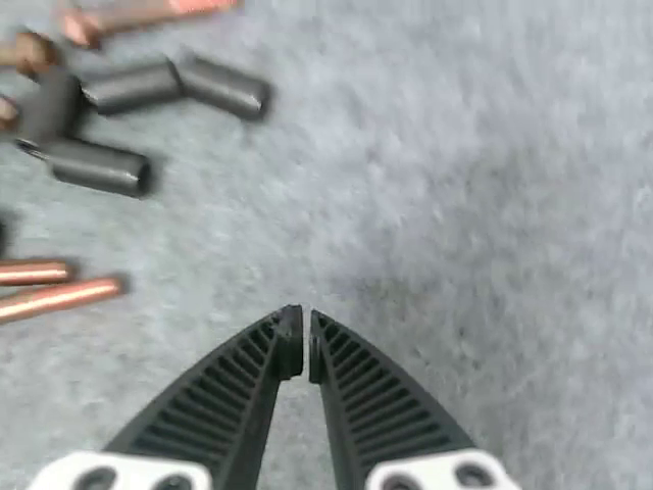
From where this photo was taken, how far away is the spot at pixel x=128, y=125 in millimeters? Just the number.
196
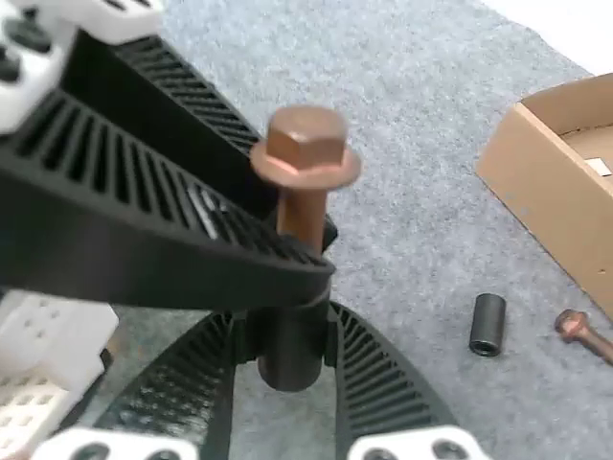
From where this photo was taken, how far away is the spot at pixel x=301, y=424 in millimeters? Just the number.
228
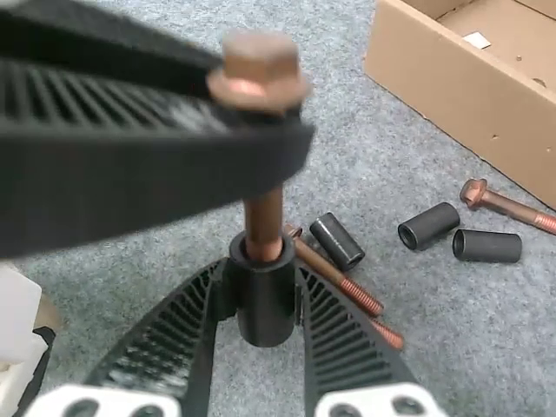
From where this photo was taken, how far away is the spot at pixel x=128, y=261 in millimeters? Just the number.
242
